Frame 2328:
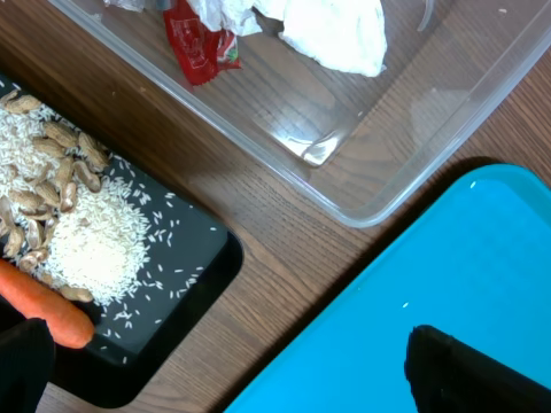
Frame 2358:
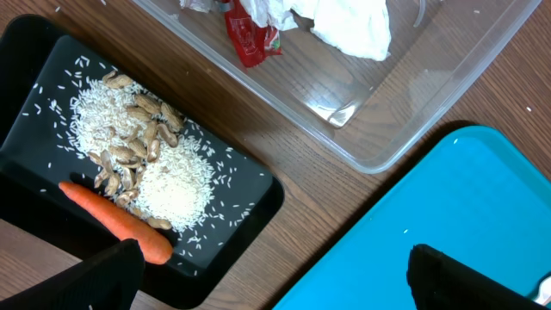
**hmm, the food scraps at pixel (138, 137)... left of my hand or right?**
left

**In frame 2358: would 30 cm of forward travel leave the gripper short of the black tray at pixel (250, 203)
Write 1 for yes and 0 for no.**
0

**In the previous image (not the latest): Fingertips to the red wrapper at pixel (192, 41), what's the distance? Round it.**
approx. 19 cm

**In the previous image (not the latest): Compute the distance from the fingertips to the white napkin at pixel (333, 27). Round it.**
approx. 23 cm

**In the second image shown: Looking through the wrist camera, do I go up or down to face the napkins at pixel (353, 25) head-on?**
up

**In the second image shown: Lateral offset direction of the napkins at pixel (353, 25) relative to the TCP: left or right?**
right

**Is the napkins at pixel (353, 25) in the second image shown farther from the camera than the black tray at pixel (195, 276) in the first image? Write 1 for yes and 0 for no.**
0

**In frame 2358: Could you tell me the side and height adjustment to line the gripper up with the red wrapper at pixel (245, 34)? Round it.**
3 cm left, then 6 cm up

